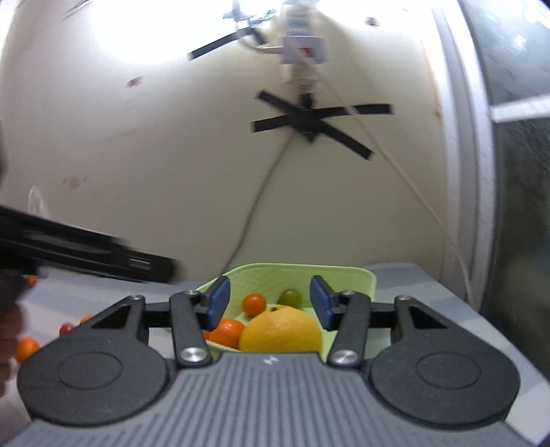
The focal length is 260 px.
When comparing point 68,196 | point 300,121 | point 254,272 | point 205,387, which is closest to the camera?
point 205,387

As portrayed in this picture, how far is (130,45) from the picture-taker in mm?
377

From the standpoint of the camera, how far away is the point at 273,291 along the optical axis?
12.54 inches

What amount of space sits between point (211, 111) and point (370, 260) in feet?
1.225

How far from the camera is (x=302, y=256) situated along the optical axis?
0.426 meters

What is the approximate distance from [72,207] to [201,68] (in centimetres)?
41.7

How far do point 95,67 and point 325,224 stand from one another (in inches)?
23.21

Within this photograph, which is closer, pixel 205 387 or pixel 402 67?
pixel 205 387

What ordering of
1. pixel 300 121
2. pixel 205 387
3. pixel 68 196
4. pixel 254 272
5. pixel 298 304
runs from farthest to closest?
1. pixel 68 196
2. pixel 300 121
3. pixel 254 272
4. pixel 298 304
5. pixel 205 387

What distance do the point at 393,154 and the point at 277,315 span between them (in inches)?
13.15

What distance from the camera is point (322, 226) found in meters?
0.412

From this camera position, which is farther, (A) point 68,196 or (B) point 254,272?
(A) point 68,196

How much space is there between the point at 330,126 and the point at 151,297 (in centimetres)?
39.7

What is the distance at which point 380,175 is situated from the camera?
386 mm

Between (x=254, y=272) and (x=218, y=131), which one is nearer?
(x=254, y=272)

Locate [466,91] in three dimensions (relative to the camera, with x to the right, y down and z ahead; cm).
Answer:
(33.3, -21.8, 29.0)

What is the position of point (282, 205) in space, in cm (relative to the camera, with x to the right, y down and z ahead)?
(2.2, -2.6, 41.2)

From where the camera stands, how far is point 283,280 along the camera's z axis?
31.5cm

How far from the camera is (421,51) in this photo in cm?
32.8

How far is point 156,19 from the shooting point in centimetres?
36.1

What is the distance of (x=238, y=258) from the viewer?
43.8 cm

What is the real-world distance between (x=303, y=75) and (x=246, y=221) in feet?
0.821

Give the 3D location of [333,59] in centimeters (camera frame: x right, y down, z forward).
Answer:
(10.8, -27.0, 35.5)
